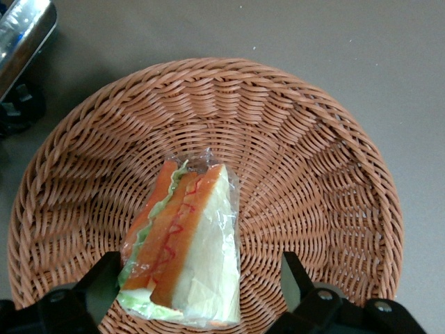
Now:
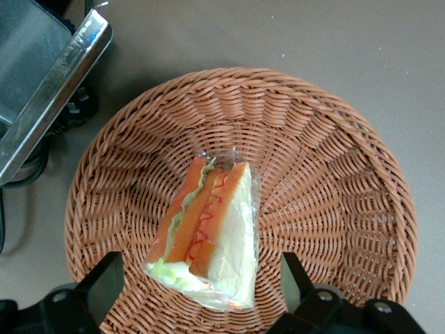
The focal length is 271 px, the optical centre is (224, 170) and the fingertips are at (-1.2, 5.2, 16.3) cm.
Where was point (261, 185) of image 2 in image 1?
[239, 187]
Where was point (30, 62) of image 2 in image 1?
out of view
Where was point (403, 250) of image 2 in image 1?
[391, 243]
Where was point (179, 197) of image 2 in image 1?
[146, 208]
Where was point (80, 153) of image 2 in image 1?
[24, 164]
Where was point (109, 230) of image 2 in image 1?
[67, 253]
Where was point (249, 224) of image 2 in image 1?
[227, 232]
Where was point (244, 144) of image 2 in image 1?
[219, 144]
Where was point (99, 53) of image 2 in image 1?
[41, 40]
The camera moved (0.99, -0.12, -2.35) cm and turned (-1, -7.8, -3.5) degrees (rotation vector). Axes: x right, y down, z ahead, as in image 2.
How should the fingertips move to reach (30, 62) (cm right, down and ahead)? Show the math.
In image 1: out of view, so can't triangulate
Depth by eye ≈ 22.1 cm
Right of the camera = (x - centre x) * depth / focal length = (30 - 224) * 22.1 / 271 = -15.8 cm
Down from the camera = (y - centre y) * depth / focal length = (62 - 170) * 22.1 / 271 = -8.8 cm
From the fingertips = (right, down, depth) - fingertips = (-15.8, -8.8, 22.1) - (-1.2, 5.2, 16.3) = (-14.6, -14.0, 5.8) cm
Is that point where the fingertips would close? no
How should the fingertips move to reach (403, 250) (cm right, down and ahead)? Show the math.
In image 1: (391, 243)
Lens distortion: small
Corrected for the turn = (391, 243) rotated by (1, 7.8, 3.5) degrees = (440, 257)
Disparity in x = 440 - 403 = 37 px
Pixels from centre = 440 - 224 = 216 px
Depth = (focal length * move right - pixels from centre * move ahead) / disparity = (271 * 0.99 - 216 * (-2.35)) / 37 = (268.29 - (-507.6)) / 37 = 775.89 / 37 = 21.0 cm
Right of the camera ≈ 14.1 cm
Down from the camera ≈ 6.2 cm
From the fingertips = (right, down, depth) - fingertips = (14.1, 6.2, 21.0) - (-1.2, 5.2, 16.3) = (15.3, 1.0, 4.7) cm
Is that point where the fingertips would close? no
